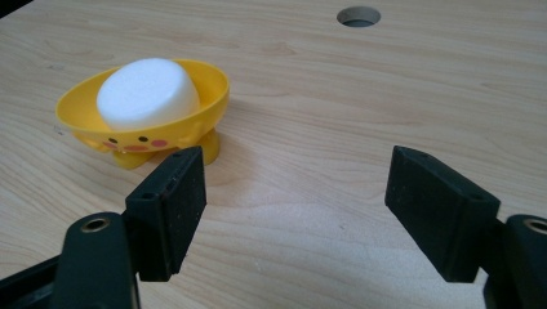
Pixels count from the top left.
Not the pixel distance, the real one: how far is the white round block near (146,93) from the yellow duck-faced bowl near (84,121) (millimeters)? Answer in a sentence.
The actual distance between the white round block near (146,93) and the yellow duck-faced bowl near (84,121) is close to 64 millimeters.
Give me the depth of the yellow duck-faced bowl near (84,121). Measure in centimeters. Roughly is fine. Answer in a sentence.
Measured from the camera, the yellow duck-faced bowl near (84,121) is 21 centimeters away.
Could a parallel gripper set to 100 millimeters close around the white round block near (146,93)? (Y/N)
Y
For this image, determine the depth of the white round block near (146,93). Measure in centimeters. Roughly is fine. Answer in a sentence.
Looking through the camera, the white round block near (146,93) is about 18 centimeters away.
